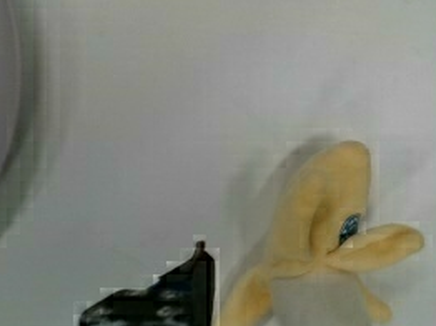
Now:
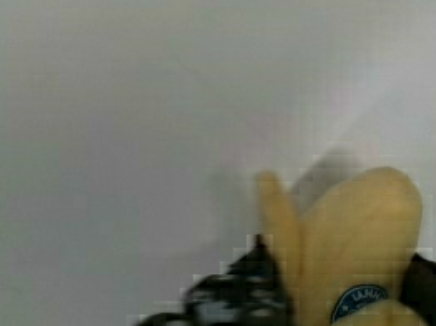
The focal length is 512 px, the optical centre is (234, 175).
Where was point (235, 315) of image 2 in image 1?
on the gripper
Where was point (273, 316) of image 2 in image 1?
on the gripper
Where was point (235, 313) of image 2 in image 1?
on the gripper
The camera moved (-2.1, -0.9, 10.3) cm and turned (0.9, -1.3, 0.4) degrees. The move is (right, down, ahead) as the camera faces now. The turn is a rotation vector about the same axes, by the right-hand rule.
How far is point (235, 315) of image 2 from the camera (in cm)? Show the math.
In image 1: it moves with the camera, so can't triangulate
Estimated depth ≈ 11.2 cm
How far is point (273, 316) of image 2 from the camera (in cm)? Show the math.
In image 1: it moves with the camera, so can't triangulate
Estimated depth ≈ 11.1 cm
